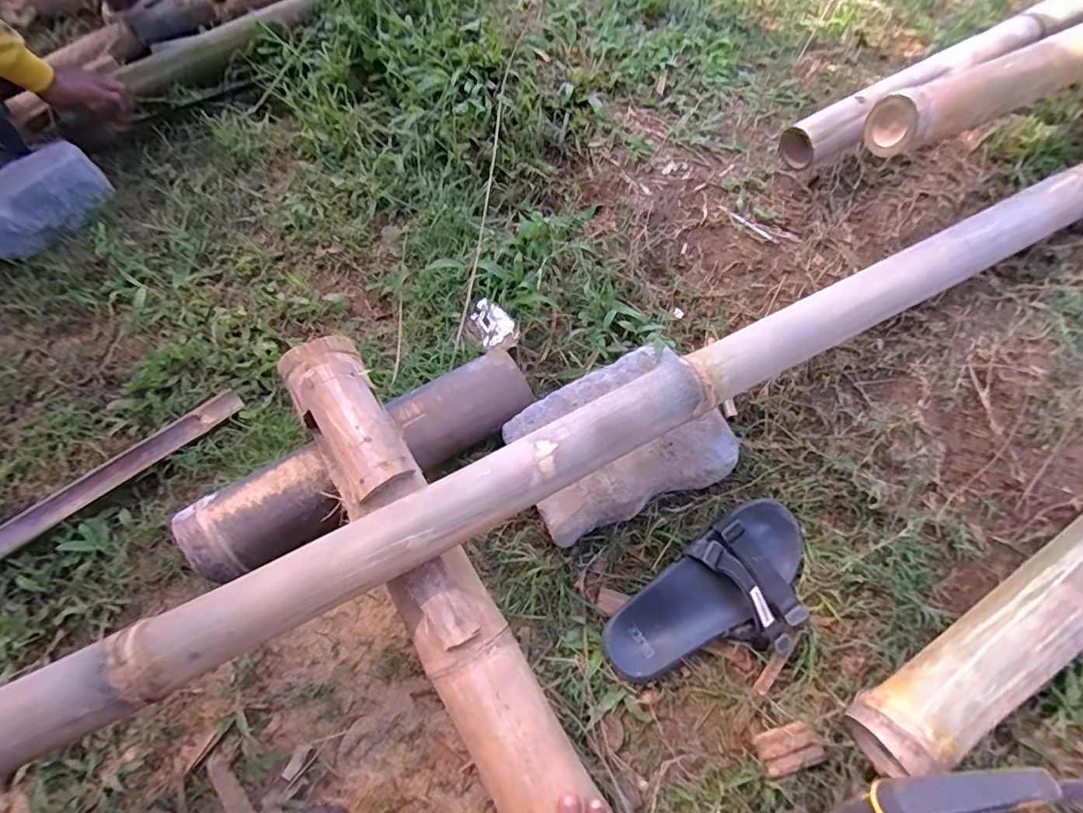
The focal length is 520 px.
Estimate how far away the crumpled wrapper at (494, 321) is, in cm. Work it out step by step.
Endpoints: (474, 306), (514, 346)
Physical span ≈ 8.8 cm
Span in the image = √((514 - 474)² + (346 - 306)²) = 57 px
Depth = focal length · physical span / span in the image = 520 · 8.8 / 57 = 80.3 cm
